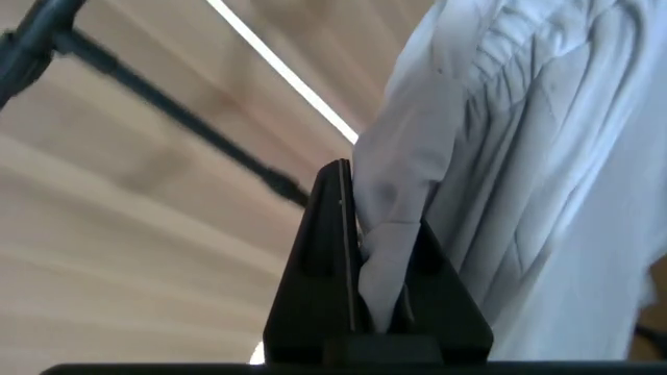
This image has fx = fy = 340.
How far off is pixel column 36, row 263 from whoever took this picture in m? Roughly 0.668 m
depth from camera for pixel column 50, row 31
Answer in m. Roughly 0.274 m
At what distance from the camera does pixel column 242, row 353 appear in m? Roughly 1.200 m
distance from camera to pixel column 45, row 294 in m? Roughly 0.726 m
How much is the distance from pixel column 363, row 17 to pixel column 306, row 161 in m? Roughly 0.319 m
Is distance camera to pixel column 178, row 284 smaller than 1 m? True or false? True
